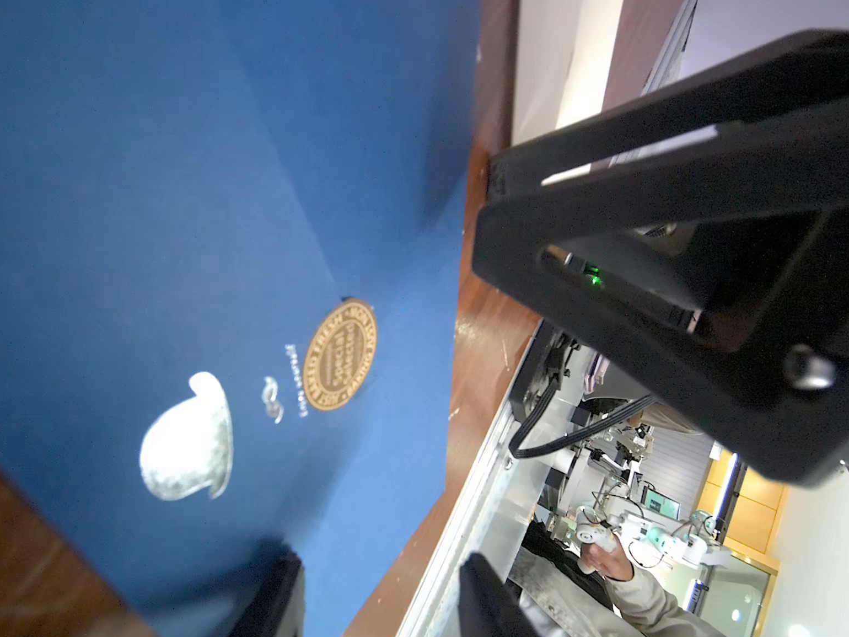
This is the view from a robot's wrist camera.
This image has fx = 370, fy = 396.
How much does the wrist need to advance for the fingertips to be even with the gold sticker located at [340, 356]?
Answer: I'd say 0.7 inches.
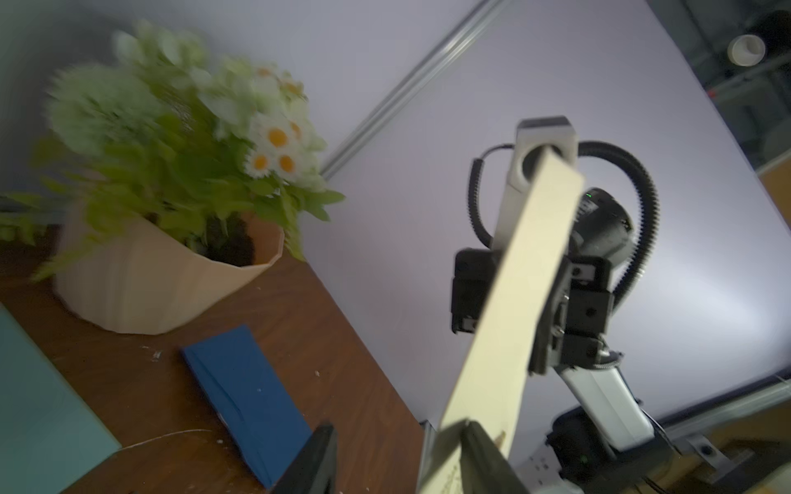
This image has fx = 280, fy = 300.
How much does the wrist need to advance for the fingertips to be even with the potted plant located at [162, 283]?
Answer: I'd say 7.2 inches.
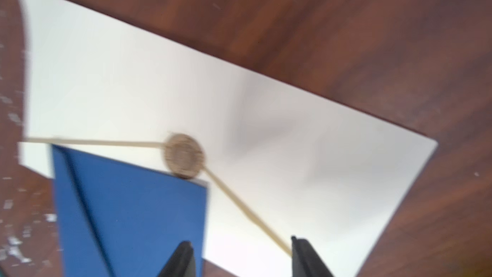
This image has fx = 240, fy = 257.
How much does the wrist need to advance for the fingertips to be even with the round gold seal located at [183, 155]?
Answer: I'd say 2.2 inches.
